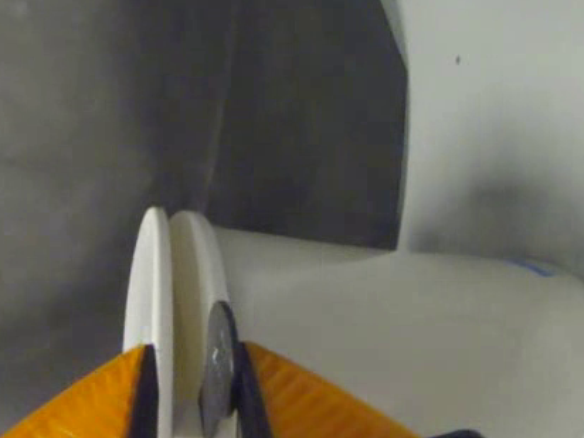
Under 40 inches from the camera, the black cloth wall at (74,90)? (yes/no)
yes
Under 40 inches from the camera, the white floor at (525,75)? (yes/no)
yes
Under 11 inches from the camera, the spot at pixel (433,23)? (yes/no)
no
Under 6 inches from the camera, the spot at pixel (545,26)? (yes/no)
no
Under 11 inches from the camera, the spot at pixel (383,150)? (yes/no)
no
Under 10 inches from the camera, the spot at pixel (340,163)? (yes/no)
no
